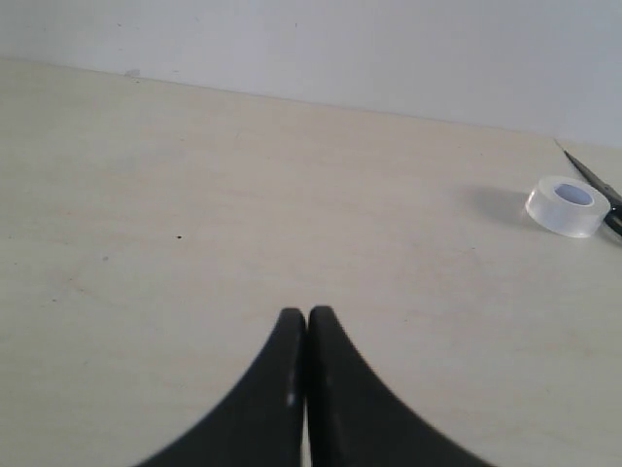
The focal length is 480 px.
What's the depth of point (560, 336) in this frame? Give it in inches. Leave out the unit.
14.3
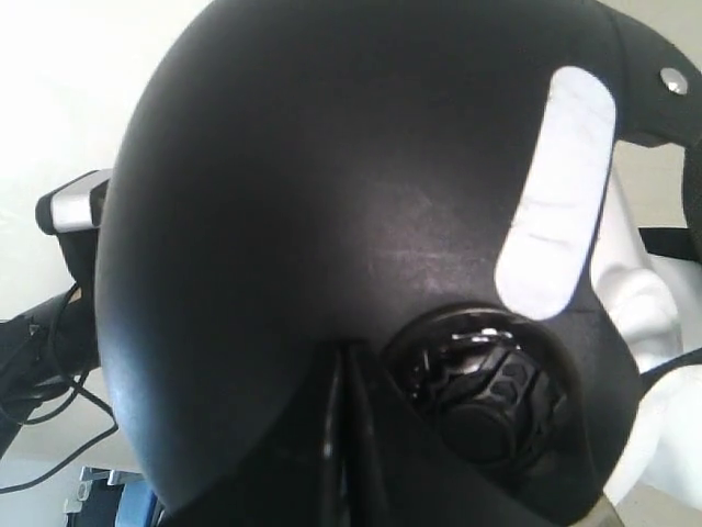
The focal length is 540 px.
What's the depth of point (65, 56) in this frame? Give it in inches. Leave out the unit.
29.3
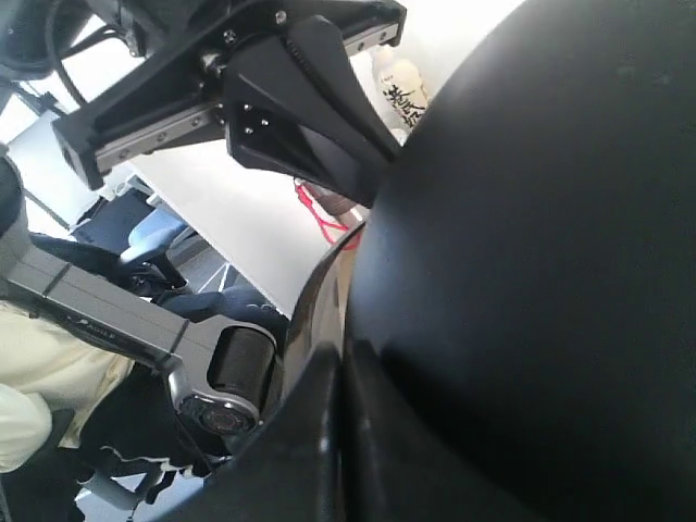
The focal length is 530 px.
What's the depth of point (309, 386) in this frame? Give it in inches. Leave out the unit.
3.7
